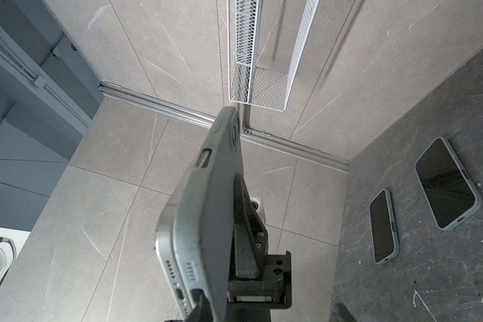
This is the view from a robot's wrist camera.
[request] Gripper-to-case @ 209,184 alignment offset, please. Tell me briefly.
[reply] 2.7 cm to the left and 3.3 cm up, roughly.
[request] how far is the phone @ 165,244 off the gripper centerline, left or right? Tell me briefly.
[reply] Around 3.9 cm to the left.
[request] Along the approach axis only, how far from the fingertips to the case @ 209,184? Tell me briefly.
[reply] 3.9 cm.
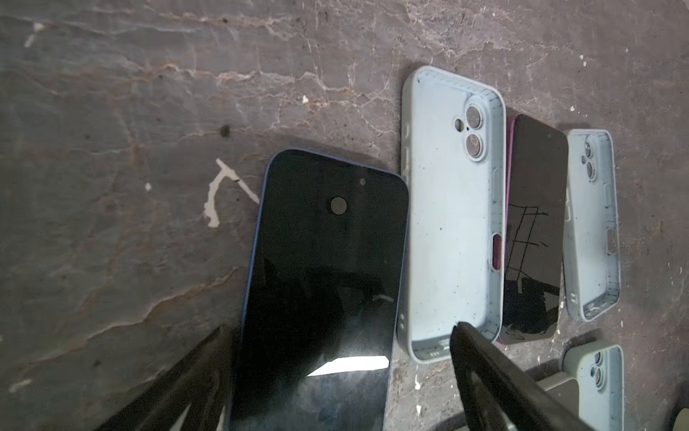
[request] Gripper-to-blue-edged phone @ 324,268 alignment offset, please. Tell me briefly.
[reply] 0.8 cm to the left and 1.6 cm up, roughly.
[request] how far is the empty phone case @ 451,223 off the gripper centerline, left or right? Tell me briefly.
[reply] Around 6.8 cm to the right.
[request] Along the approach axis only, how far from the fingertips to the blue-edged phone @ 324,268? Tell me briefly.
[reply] 2.2 cm.
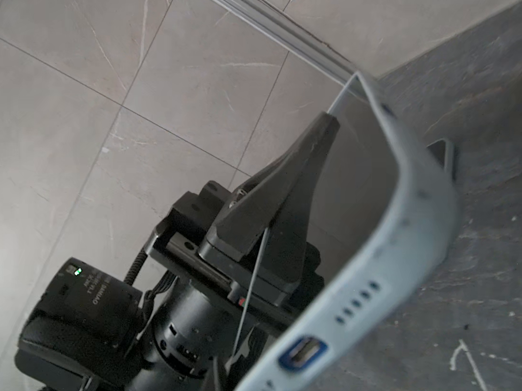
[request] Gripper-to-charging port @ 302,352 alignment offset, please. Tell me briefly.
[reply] 1.3 cm to the right and 3.3 cm up, roughly.
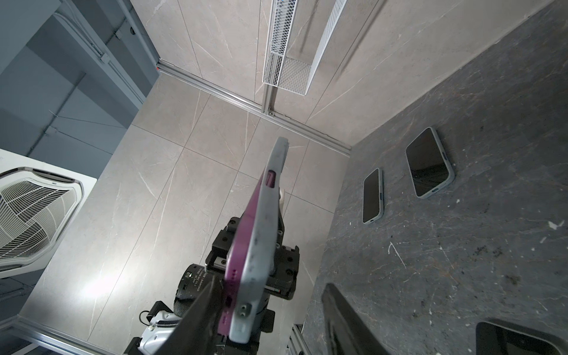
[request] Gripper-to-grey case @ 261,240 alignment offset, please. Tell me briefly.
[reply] 0.3 cm to the left and 3.1 cm up, roughly.
